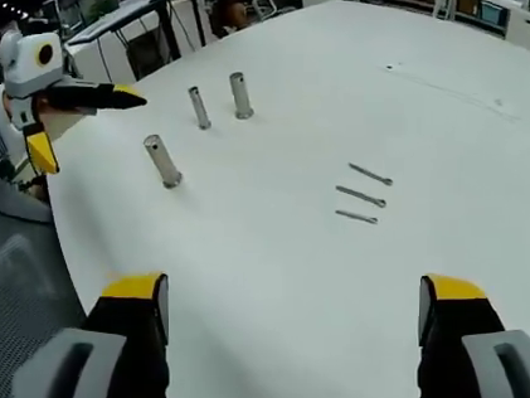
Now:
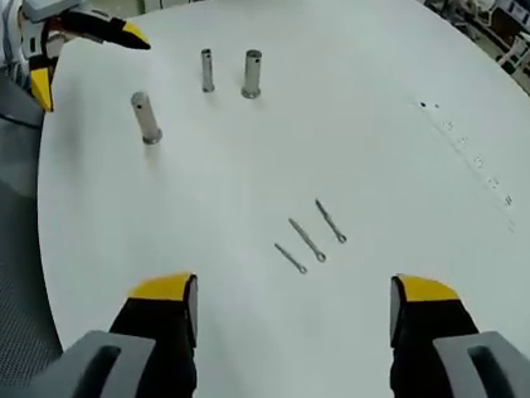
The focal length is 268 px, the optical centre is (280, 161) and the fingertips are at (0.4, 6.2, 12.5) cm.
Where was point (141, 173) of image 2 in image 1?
[176, 212]
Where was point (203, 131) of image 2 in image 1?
[219, 157]
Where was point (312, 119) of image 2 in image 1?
[308, 112]
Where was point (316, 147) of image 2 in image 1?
[324, 129]
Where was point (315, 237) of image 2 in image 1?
[366, 191]
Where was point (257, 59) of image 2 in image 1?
[241, 79]
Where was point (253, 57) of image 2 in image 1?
[237, 77]
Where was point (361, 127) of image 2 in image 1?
[353, 102]
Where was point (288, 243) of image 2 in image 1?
[346, 205]
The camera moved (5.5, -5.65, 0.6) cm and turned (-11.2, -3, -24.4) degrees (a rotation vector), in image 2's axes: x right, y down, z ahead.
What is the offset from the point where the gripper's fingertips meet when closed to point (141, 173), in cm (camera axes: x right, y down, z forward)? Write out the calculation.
Match in image 1: (176, 212)
Lens distortion: large, but it has little effect on this depth
With the camera's turn undone = (176, 212) rotated by (11.2, 3, 24.4) degrees = (191, 117)
Parallax in y = 117 − 173 = -56 px
Pixels from centre = 117 − 161 = -44 px
Depth = (focal length × move down − pixels from centre × move ahead) / parallax = (268 × (-5.65) − (-44) × 0.6) / (-56) = (-1514.2 − (-26.4)) / (-56) = -1487.8 / (-56) = 26.6 cm
Right of the camera ≈ -15.2 cm
Down from the camera ≈ 1.3 cm
Offset = (right, down, depth) − fingertips = (-15.2, 1.3, 26.6) − (0.4, 6.2, 12.5) = (-15.6, -4.9, 14.1) cm
Between the fingers? no
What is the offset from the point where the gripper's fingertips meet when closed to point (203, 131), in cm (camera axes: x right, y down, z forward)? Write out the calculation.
Match in image 1: (219, 157)
Lens distortion: small
With the camera's turn undone = (219, 157) rotated by (11.2, 3, 24.4) degrees = (250, 83)
Parallax in y = 83 − 131 = -48 px
Pixels from centre = 83 − 161 = -78 px
Depth = (focal length × move down − pixels from centre × move ahead) / parallax = (268 × (-5.65) − (-78) × 0.6) / (-48) = (-1514.2 − (-46.8)) / (-48) = -1467.4 / (-48) = 30.6 cm
Right of the camera ≈ -9.2 cm
Down from the camera ≈ -3.5 cm
Offset = (right, down, depth) − fingertips = (-9.2, -3.5, 30.6) − (0.4, 6.2, 12.5) = (-9.6, -9.7, 18.1) cm
Between the fingers? no
